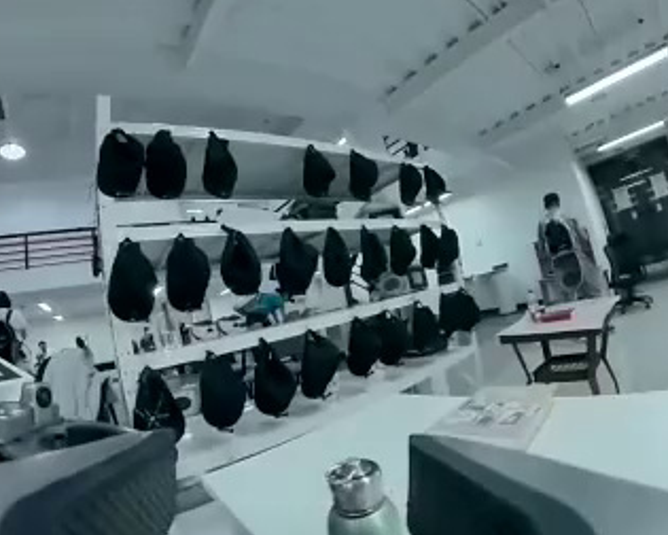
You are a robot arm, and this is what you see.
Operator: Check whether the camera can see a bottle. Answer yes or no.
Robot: yes
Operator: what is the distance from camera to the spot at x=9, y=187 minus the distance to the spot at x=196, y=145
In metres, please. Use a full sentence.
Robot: Along the optical axis, the spot at x=9, y=187 is offset behind the spot at x=196, y=145 by 3.19 m.
